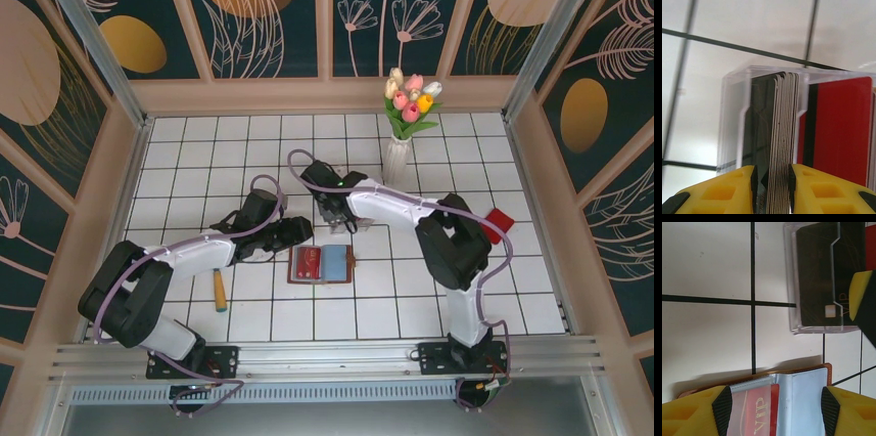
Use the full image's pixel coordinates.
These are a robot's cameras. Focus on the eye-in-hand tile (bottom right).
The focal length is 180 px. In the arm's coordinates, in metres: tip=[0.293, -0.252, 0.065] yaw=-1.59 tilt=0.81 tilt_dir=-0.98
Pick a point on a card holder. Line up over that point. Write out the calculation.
Card holder: at (806, 400)
Where the gripper would land: (728, 372)
Error right in the image: about 0.080 m
Error up in the image: about -0.040 m
Image right, in the arm's axes = (cos(yaw), sin(yaw)) = (cos(-1.59), sin(-1.59)) = (-0.019, -1.000)
Image up, in the arm's axes = (-sin(yaw), cos(yaw)) = (1.000, -0.019)
Move = error right * image right + error up * image up = 0.080 * (-0.019, -1.000) + (-0.040) * (1.000, -0.019) = (-0.042, -0.079) m
Goal = tip + move = (0.293, -0.252) + (-0.042, -0.079) = (0.251, -0.331) m
Length of the move = sqrt((-0.042)^2 + (-0.079)^2) = 0.089 m
Lined up to begin with (within 0.02 m)? 0.089 >= 0.02, so no
